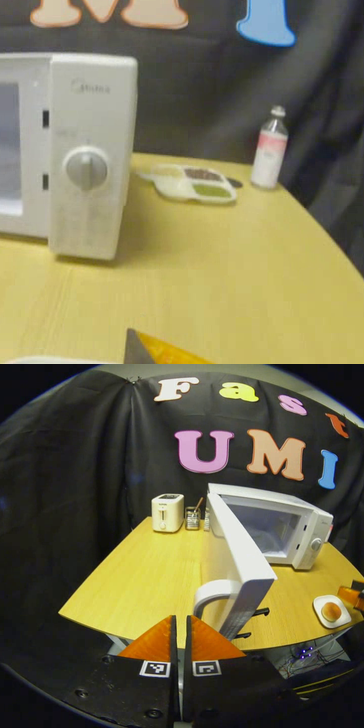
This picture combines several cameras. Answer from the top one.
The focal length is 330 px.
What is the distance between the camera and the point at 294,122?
Depth: 83.9cm.

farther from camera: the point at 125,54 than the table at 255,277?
yes

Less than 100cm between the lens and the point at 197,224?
yes

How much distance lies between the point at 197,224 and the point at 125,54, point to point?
About 46.7cm.

